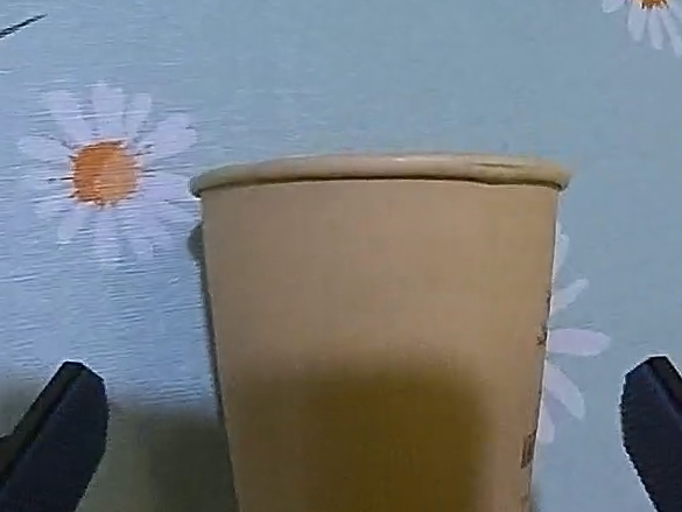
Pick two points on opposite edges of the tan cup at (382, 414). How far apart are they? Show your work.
Real size ≈ 5.4 cm
Edge pixels: (221, 419), (538, 411)
Size in the image = √((538 - 221)² + (419 - 411)²) = 317 px
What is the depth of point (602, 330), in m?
0.19
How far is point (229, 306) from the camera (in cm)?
11.4
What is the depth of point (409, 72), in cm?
18.5
